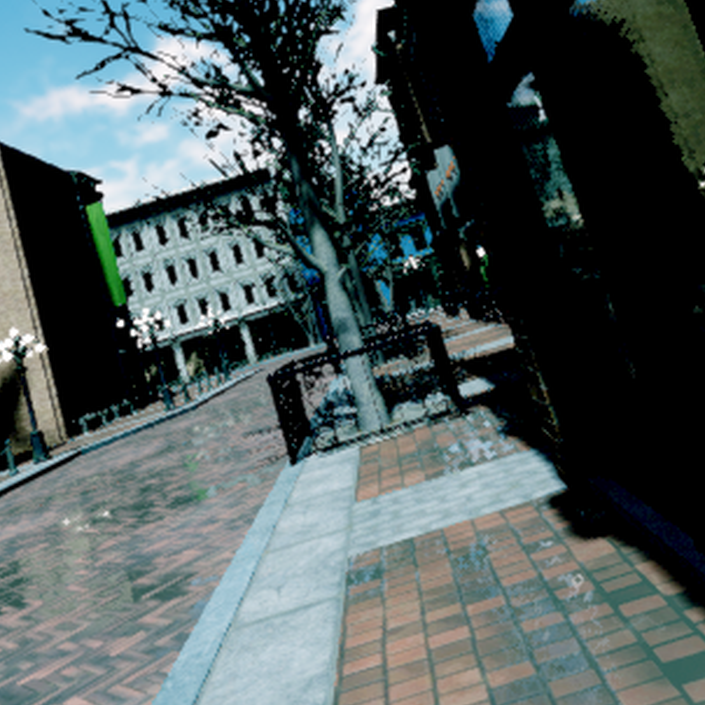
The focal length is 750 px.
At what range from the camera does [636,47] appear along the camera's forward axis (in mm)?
2466

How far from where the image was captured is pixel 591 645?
10.3 feet

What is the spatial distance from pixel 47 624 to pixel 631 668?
478 centimetres

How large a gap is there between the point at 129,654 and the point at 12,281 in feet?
87.0

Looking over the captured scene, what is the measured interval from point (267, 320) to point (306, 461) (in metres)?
46.2

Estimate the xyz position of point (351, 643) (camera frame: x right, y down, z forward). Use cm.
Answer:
(0, 130, 384)

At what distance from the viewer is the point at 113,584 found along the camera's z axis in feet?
22.3

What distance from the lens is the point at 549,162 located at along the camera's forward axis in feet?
13.0

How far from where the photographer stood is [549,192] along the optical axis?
418cm

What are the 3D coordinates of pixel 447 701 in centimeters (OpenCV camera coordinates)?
(35, 124, 308)

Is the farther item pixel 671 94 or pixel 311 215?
pixel 311 215

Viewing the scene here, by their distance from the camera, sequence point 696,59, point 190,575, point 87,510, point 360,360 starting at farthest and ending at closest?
point 87,510 > point 360,360 > point 190,575 > point 696,59

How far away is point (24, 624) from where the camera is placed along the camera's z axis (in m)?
6.45

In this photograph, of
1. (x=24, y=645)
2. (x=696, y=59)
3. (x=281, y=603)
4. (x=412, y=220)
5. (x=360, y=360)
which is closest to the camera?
(x=696, y=59)

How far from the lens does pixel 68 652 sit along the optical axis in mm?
5443

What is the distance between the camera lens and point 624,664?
9.65 ft

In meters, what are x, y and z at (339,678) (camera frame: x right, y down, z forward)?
(-0.05, 1.34, 3.56)

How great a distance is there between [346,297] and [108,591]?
4.33 metres

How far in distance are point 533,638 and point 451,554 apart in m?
1.24

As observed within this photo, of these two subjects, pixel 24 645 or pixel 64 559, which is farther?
pixel 64 559

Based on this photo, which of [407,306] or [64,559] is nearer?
[64,559]

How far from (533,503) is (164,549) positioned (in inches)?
153

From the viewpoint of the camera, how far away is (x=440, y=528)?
509 cm
